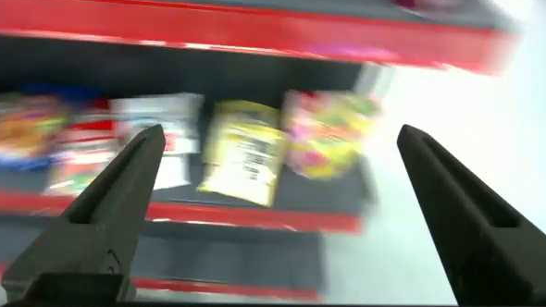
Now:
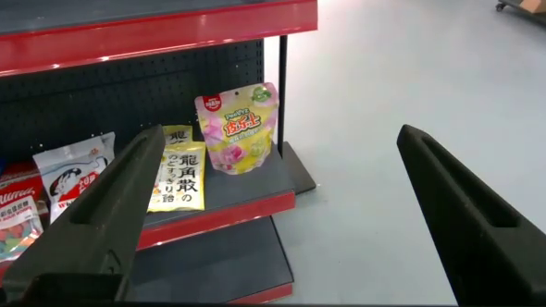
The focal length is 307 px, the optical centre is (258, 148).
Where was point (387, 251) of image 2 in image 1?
[428, 295]
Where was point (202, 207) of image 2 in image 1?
[263, 202]
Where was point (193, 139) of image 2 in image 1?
[276, 126]
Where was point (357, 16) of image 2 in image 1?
hidden
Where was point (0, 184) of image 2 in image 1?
[91, 117]
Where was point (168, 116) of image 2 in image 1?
[255, 94]
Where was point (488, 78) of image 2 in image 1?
out of view
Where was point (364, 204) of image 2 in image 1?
[418, 237]
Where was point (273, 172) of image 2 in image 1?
[345, 188]
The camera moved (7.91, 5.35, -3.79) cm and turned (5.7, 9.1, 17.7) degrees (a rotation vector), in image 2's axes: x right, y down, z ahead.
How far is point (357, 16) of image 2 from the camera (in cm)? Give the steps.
Same point in image 1: hidden, so can't triangulate
Depth ≈ 236.1 cm
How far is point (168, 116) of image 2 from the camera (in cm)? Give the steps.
Same point in image 1: (255, 94)
Lens distortion: small
With the camera's turn undone = (255, 94) rotated by (-5.7, -9.1, -17.7) degrees = (195, 135)
Disparity in x = 195 − 168 = 27 px
Pixels from centre = 195 − 258 = -63 px
Depth = (focal length × move right − pixels from centre × move ahead) / disparity = (307 × 7.91 − (-63) × (-3.79)) / 27 = (2428.37 − 238.77) / 27 = 2189.6 / 27 = 81.1 cm
